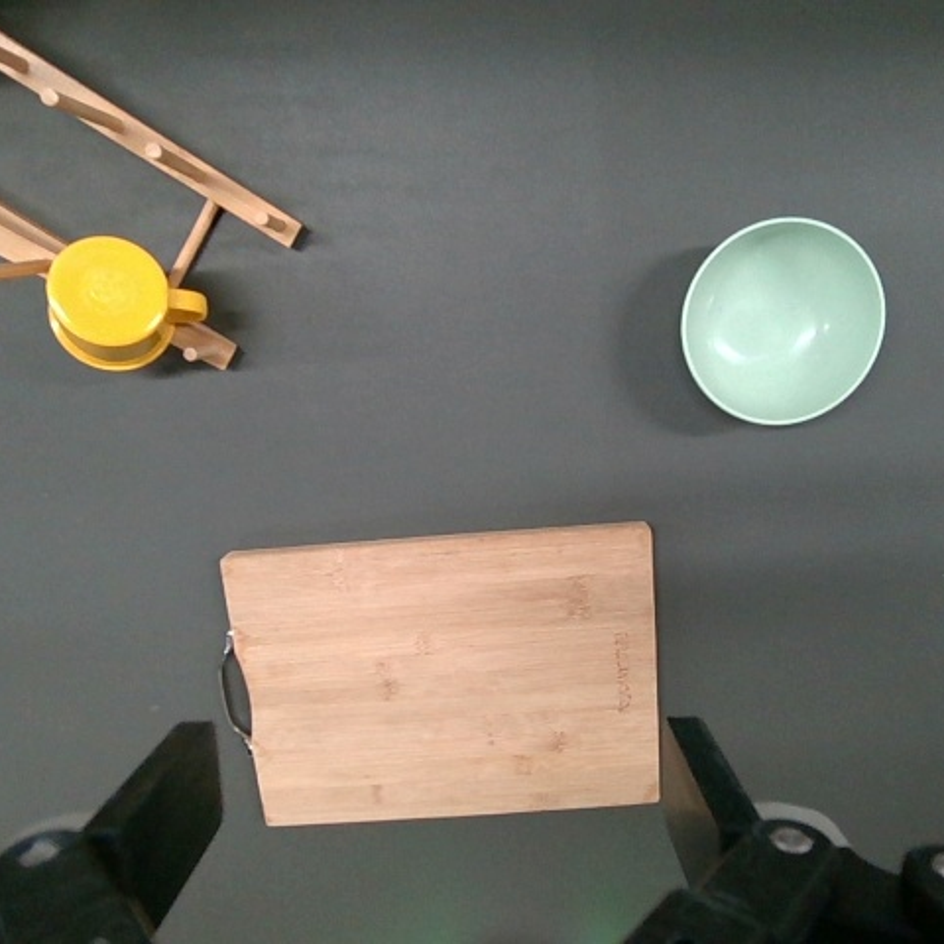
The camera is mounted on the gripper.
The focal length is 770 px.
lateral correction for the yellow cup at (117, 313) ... left
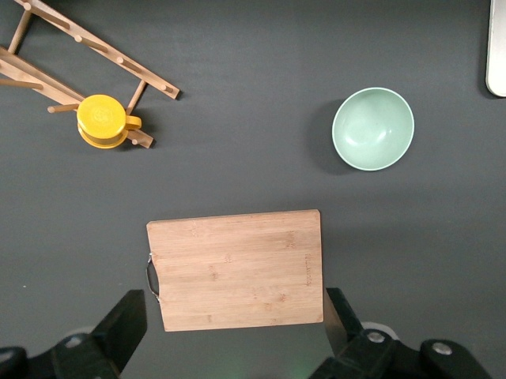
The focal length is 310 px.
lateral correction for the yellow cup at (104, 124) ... left
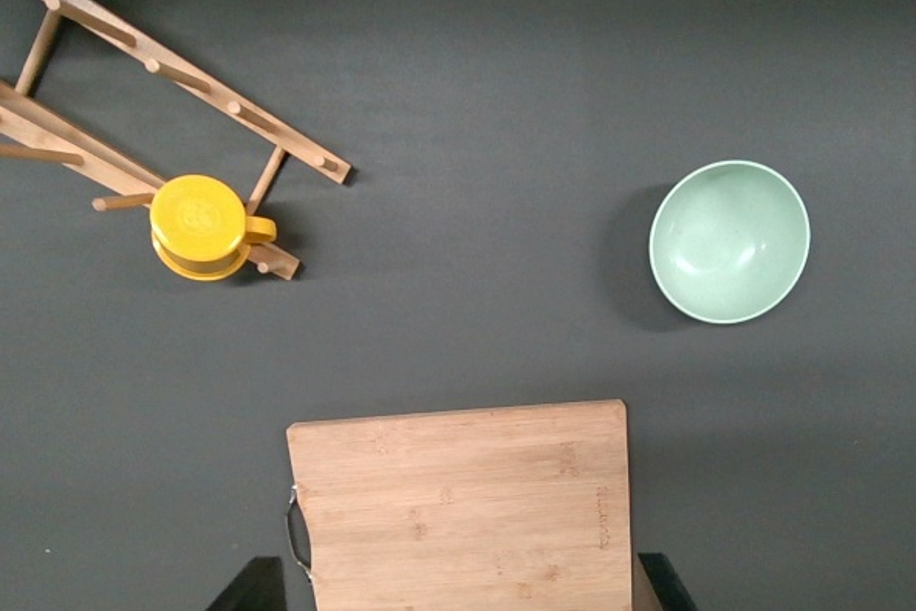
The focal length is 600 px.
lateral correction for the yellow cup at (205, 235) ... left
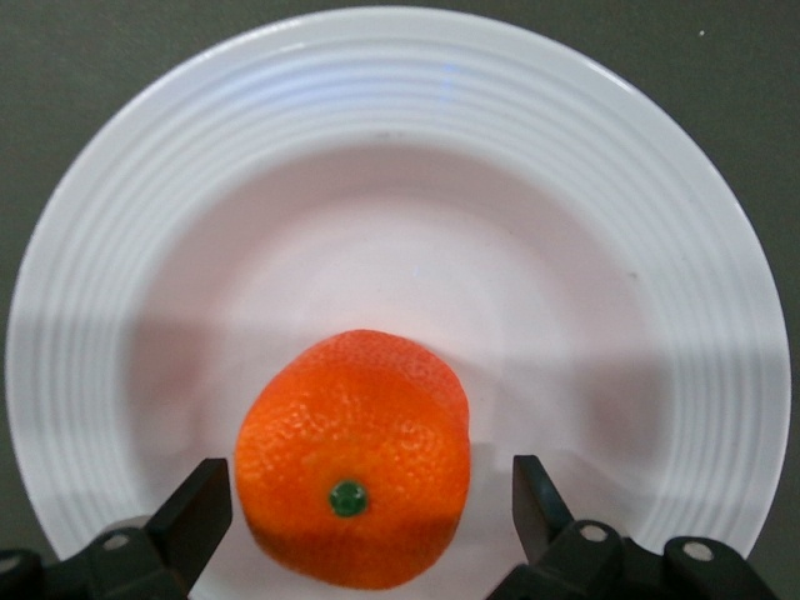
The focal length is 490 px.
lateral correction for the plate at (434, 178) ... right
